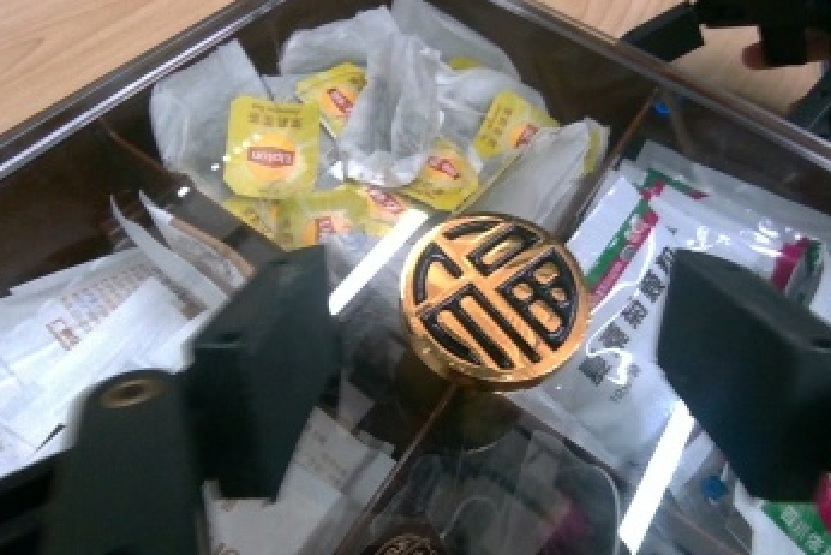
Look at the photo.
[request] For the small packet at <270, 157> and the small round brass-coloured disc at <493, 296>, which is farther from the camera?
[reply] The small packet
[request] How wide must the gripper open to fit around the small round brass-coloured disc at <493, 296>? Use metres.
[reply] 0.032 metres
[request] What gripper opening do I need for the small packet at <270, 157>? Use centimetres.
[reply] 2.8 centimetres
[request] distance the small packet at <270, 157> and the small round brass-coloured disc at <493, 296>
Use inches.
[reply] 4.2 inches
